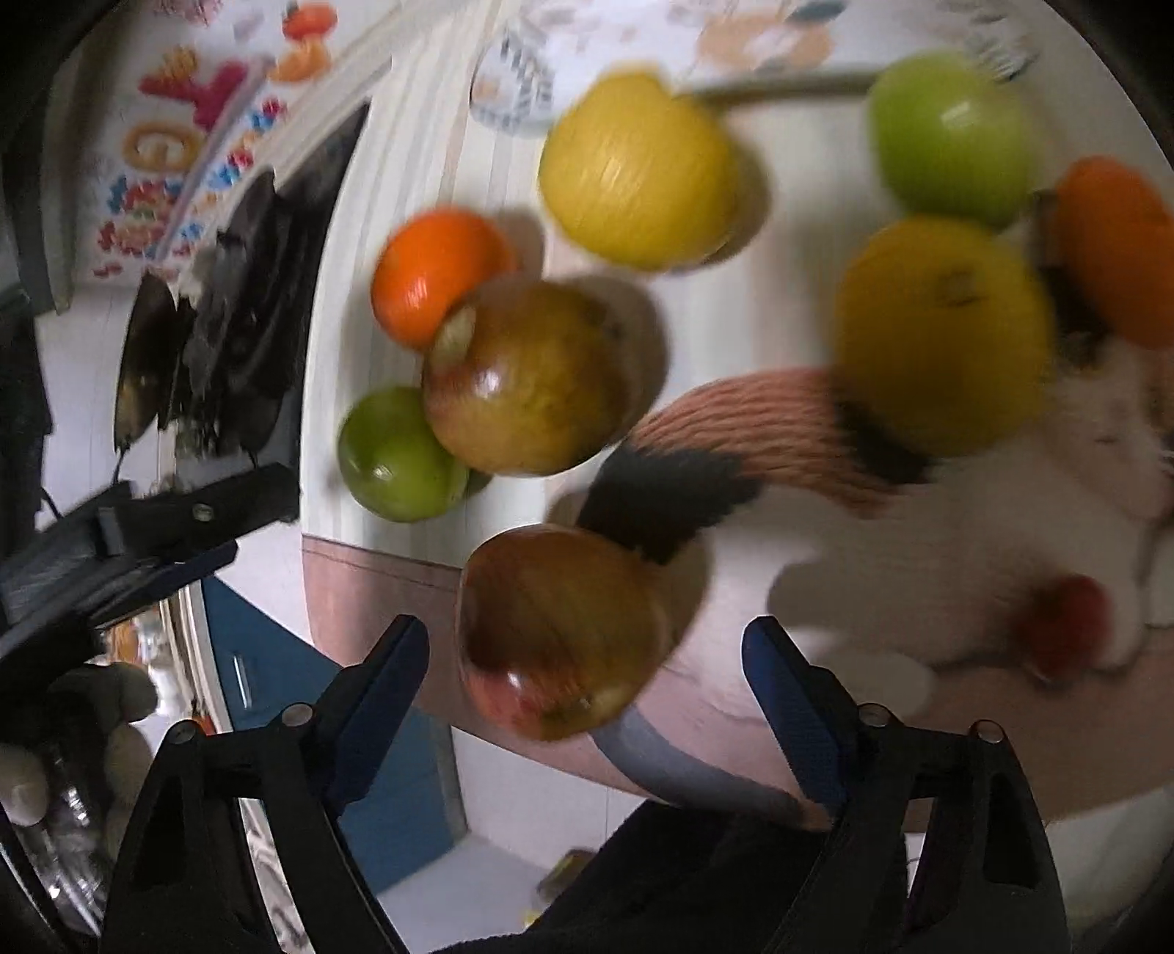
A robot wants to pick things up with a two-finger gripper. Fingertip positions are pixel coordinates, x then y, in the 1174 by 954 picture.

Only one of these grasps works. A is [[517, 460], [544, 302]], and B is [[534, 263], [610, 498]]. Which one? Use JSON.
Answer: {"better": "B", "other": "too_narrow"}

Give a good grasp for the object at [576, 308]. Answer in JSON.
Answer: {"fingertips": [[508, 510], [587, 260]]}

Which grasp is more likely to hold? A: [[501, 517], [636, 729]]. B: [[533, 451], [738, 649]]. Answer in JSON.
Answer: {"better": "A", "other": "slips"}

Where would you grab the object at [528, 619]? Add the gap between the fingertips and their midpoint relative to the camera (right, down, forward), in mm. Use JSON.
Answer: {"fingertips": [[478, 540], [661, 724]], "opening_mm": 82, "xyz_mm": [-7, 39, 131]}

